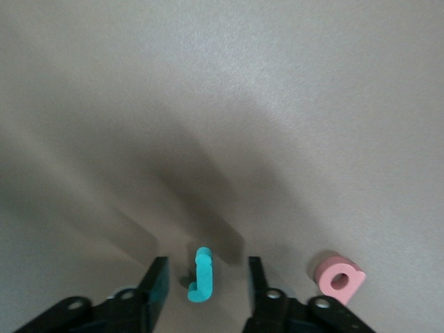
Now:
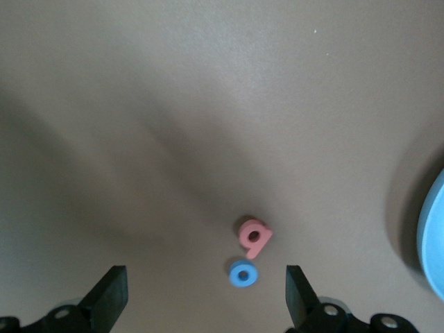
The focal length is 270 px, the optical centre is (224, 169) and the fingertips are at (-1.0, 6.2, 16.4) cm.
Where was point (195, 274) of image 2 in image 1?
out of view
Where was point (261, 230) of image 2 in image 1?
[349, 272]
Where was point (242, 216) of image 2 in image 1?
[320, 251]
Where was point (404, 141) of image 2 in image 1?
out of view
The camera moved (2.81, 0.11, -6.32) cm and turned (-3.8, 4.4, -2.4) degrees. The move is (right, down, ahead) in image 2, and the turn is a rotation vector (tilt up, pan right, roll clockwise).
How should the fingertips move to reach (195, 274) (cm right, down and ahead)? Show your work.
In image 1: out of view, so can't triangulate
Depth by eye ≈ 24.7 cm
Right of the camera = (x − centre x) × depth ÷ focal length = (195 − 224) × 24.7 ÷ 270 = -2.7 cm
Down from the camera = (y − centre y) × depth ÷ focal length = (274 − 169) × 24.7 ÷ 270 = 9.6 cm
From the fingertips = (right, down, depth) − fingertips = (-2.7, 9.6, 24.7) − (-1.0, 6.2, 16.4) = (-1.7, 3.4, 8.3) cm
Between the fingers? no
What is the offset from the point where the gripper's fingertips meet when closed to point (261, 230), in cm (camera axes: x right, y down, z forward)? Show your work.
In image 1: (349, 272)
Lens distortion: small
Corrected for the turn = (349, 272) rotated by (3.8, -4.4, 2.4) degrees = (318, 254)
Parallax in x = 318 − 261 = 57 px
Pixels from centre = 318 − 224 = 94 px
Depth = (focal length × move right − pixels from centre × move ahead) ÷ parallax = (270 × 2.81 − 94 × (-6.32)) ÷ 57 = (758.7 − (-594.08)) ÷ 57 = 1352.78 ÷ 57 = 23.7 cm
Right of the camera = (x − centre x) × depth ÷ focal length = (261 − 224) × 23.7 ÷ 270 = 3.2 cm
Down from the camera = (y − centre y) × depth ÷ focal length = (230 − 169) × 23.7 ÷ 270 = 5.4 cm
From the fingertips = (right, down, depth) − fingertips = (3.2, 5.4, 23.7) − (-1.0, 6.2, 16.4) = (4.2, -0.8, 7.3) cm
Between the fingers? no
